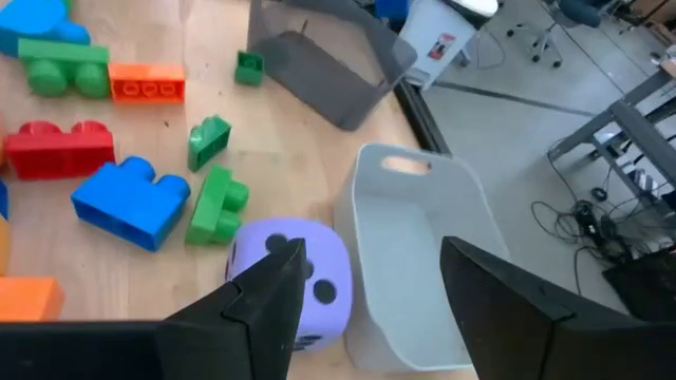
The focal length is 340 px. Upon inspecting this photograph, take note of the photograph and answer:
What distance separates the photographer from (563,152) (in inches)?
95.21

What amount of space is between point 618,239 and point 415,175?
7.817ft

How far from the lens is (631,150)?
2.48 m

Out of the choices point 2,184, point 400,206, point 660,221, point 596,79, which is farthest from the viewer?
point 596,79

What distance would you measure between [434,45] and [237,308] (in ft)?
7.07

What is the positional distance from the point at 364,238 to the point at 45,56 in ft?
1.08

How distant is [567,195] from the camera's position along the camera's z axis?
2.25 meters

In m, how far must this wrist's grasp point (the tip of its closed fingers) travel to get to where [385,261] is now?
0.26

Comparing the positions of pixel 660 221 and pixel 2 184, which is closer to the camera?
pixel 2 184

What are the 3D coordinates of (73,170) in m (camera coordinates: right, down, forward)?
(-0.214, -0.017, 0.272)

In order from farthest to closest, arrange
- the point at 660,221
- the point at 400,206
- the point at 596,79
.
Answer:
the point at 596,79 → the point at 660,221 → the point at 400,206

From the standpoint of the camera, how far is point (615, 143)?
7.891 ft

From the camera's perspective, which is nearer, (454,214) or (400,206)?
(454,214)

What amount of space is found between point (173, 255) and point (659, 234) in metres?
2.74

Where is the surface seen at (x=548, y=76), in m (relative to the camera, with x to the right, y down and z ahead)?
(2.072, -1.136, 3.360)

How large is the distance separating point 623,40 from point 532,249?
5.35m

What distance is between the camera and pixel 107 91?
322 millimetres

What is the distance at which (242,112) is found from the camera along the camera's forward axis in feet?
1.27

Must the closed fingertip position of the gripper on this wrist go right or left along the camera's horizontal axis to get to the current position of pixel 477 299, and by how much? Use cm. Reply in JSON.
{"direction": "right", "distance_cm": 2.3}

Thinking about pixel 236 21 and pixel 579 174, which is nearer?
pixel 236 21

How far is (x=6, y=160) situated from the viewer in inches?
10.16

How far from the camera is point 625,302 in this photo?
5.881ft

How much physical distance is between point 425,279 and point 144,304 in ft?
0.85

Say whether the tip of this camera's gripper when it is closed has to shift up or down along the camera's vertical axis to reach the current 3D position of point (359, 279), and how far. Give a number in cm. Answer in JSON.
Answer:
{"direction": "down", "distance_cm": 4.9}

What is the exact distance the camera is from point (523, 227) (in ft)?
6.15

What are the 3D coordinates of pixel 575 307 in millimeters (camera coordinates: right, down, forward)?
(43, 21, 61)

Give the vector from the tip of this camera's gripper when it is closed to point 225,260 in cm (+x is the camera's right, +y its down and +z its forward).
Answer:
(-10.7, 4.0, 18.2)
